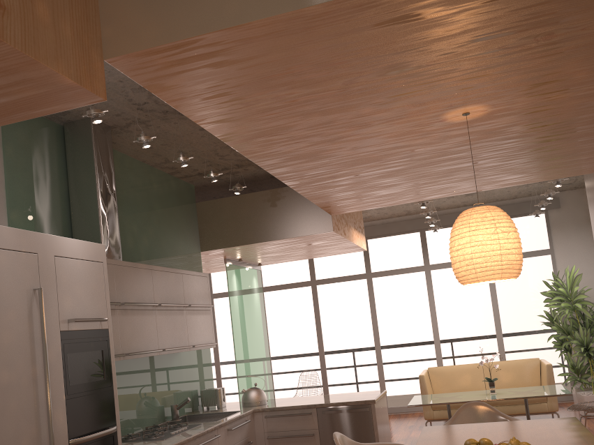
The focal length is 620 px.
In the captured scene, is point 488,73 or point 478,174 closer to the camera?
point 488,73

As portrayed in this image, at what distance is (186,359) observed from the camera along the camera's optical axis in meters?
6.23

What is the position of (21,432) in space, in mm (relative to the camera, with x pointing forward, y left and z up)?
(2913, 1340, -1019)

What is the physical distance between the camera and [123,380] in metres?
5.06

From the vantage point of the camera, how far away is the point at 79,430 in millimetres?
3327

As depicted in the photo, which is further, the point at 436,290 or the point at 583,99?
the point at 436,290

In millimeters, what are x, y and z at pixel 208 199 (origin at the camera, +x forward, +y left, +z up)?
(7906, 1131, 293)

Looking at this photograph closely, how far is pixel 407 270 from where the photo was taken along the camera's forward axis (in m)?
10.7

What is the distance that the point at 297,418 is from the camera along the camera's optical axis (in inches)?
226

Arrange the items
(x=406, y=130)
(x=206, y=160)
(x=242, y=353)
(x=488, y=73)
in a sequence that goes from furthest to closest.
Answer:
(x=242, y=353)
(x=206, y=160)
(x=406, y=130)
(x=488, y=73)

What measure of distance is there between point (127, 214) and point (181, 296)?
0.89 metres

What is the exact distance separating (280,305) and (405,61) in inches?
340

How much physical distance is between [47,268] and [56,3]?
4.96 ft

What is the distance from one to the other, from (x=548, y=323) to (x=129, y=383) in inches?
263

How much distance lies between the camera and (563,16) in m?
2.70

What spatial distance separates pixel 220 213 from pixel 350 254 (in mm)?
4453

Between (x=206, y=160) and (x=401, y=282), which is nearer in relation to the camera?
(x=206, y=160)

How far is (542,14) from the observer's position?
2.67 metres

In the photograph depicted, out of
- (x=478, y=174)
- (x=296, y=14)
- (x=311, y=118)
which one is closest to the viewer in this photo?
(x=296, y=14)

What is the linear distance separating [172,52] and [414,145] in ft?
7.25

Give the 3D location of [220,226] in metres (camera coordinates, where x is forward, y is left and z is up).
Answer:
(7.00, 0.86, -0.05)

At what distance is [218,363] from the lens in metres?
11.4

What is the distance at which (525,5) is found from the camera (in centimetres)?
257
